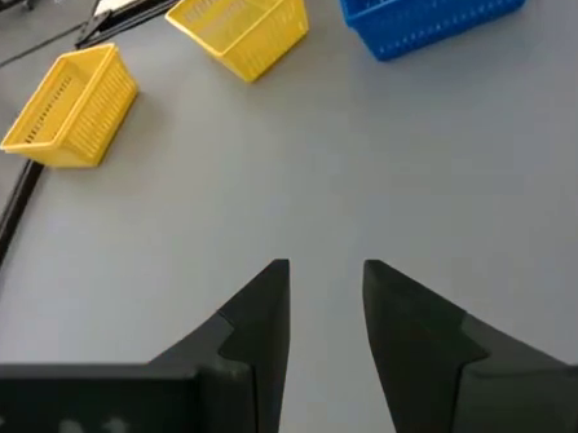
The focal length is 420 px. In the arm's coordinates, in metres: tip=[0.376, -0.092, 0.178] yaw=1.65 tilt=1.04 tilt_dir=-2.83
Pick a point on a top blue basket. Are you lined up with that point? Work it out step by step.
Top blue basket: pixel (410, 5)
Spot straight below the gripper: (421, 406)
Offset right in the picture ≈ 0.053 m, after correcting for the viewing angle (in raw pixels, the point is left of the landing spot)
Offset up in the picture ≈ 0.270 m
Picture right, in the arm's axes = (cos(yaw), sin(yaw)) = (cos(1.65), sin(1.65)) = (-0.079, 0.997)
Picture up, in the arm's axes = (-sin(yaw), cos(yaw)) = (-0.997, -0.079)
Move = offset right × picture right + offset up × picture up = 0.053 × (-0.079, 0.997) + 0.270 × (-0.997, -0.079) = (-0.273, 0.032) m
Goal = tip + move = (0.376, -0.092) + (-0.273, 0.032) = (0.103, -0.060) m
Distance to move = √((-0.273)² + 0.032²) = 0.275 m
Lined up (within 0.02 m)? 0.275 ≥ 0.02, so no
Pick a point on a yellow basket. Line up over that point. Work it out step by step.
Yellow basket: pixel (66, 127)
Spot straight below the gripper: (421, 406)
Offset right in the picture ≈ -0.317 m
Offset up in the picture ≈ 0.294 m
Picture right, in the arm's axes = (cos(yaw), sin(yaw)) = (cos(1.65), sin(1.65)) = (-0.079, 0.997)
Picture up, in the arm's axes = (-sin(yaw), cos(yaw)) = (-0.997, -0.079)
Move = offset right × picture right + offset up × picture up = -0.317 × (-0.079, 0.997) + 0.294 × (-0.997, -0.079) = (-0.268, -0.339) m
Goal = tip + move = (0.376, -0.092) + (-0.268, -0.339) = (0.108, -0.431) m
Distance to move = √((-0.268)² + (-0.339)²) = 0.432 m
Lined up to begin with (within 0.02 m)? 0.432 ≥ 0.02, so no
